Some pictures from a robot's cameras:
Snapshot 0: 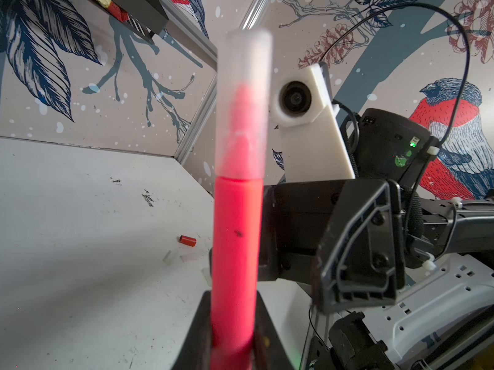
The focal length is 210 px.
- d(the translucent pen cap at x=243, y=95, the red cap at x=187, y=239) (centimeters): 48.2
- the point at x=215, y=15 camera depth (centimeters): 66.2
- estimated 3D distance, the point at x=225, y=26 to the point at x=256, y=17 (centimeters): 12.4
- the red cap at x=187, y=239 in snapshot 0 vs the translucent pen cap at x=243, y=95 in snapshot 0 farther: red cap
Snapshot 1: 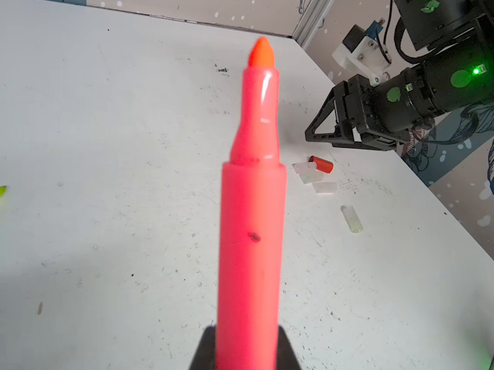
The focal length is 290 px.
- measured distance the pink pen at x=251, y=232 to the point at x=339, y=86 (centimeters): 32.4
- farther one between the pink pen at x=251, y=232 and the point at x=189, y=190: point at x=189, y=190
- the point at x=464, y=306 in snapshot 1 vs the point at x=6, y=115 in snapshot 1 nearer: point at x=6, y=115 in snapshot 1
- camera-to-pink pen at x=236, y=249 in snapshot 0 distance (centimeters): 6.1
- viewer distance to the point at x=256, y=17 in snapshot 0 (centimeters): 75.0
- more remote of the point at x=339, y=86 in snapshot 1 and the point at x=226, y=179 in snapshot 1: point at x=339, y=86 in snapshot 1
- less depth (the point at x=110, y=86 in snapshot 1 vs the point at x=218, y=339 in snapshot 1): point at x=218, y=339 in snapshot 1
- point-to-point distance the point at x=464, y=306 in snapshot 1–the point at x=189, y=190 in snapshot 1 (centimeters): 43.0
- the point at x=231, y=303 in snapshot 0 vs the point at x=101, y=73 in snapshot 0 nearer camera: point at x=231, y=303 in snapshot 0
